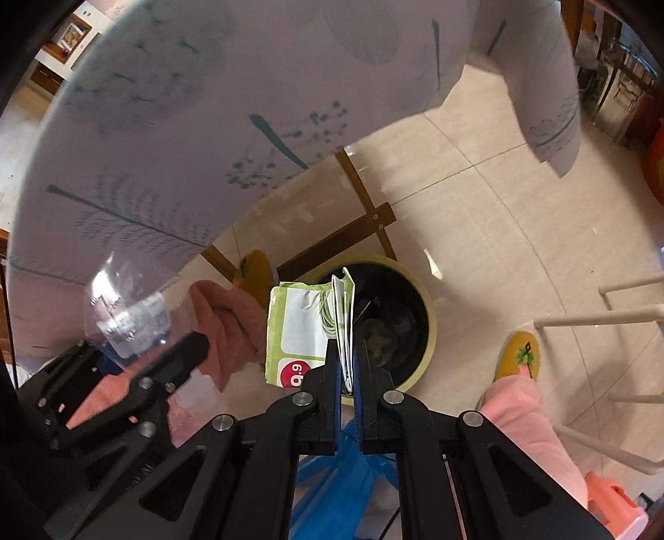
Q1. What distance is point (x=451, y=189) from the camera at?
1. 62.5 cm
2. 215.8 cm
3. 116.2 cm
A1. 1

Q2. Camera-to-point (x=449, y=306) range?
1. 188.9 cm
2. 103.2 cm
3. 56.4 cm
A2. 3

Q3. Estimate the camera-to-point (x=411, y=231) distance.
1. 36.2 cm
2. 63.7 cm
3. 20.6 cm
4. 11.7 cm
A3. 2

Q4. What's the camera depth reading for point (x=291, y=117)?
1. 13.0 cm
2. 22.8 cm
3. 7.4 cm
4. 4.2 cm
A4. 1

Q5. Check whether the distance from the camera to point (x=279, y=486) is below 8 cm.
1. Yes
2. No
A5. 1

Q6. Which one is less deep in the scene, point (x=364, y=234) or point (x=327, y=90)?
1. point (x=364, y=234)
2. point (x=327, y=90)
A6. 2

